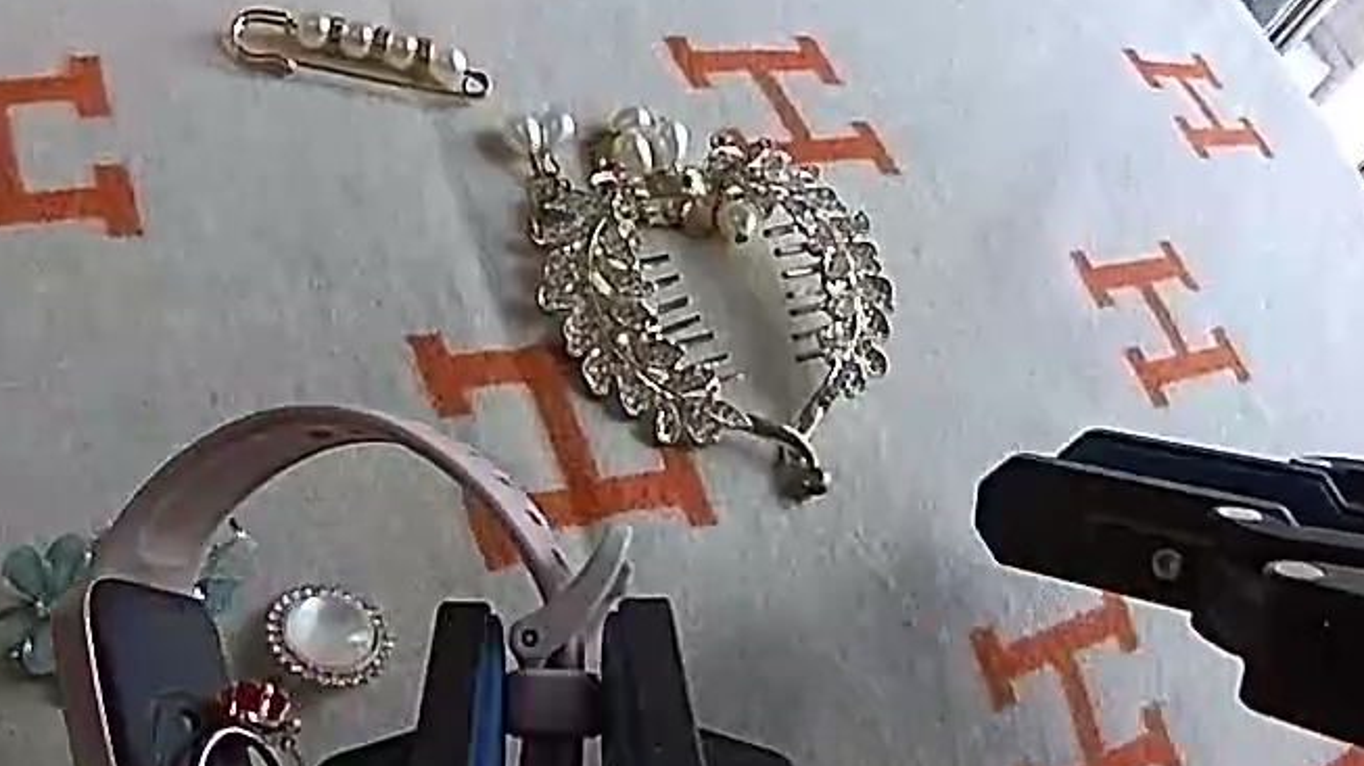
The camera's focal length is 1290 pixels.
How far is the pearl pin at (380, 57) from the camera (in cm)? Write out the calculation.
Real size ~ 5.5 cm
Opposite edges: (225, 29), (488, 77)
Apparent size = sqrt((488 - 225)**2 + (77 - 29)**2) = 267 px
Depth = focal length * real size / apparent size = 1290 * 5.5 / 267 = 26.6 cm
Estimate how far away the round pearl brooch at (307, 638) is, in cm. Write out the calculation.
Real size ~ 2.0 cm
Opposite edges: (262, 638), (389, 638)
Apparent size = 389 - 262 = 127 px
Depth = focal length * real size / apparent size = 1290 * 2.0 / 127 = 20.3 cm
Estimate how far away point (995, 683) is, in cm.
22.4
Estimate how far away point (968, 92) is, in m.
0.322
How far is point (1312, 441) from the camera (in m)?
0.295
